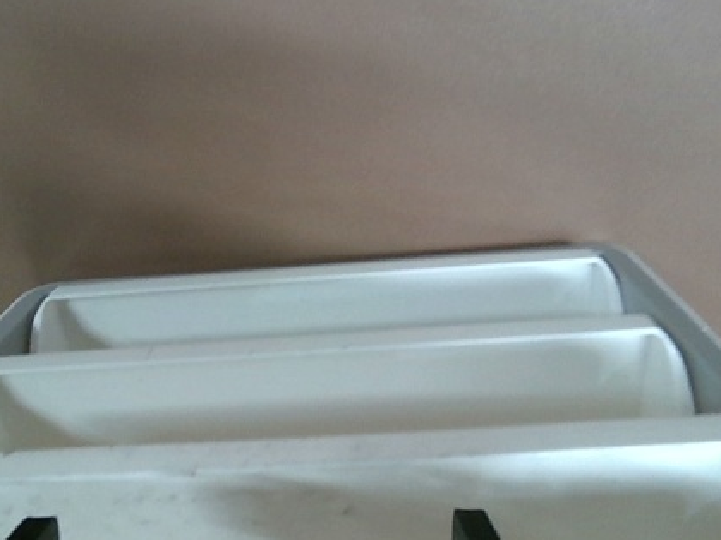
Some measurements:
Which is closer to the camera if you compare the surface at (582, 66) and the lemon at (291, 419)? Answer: Lemon not visible
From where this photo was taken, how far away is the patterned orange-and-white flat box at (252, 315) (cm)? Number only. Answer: Not in the image
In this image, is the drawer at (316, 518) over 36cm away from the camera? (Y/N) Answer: N
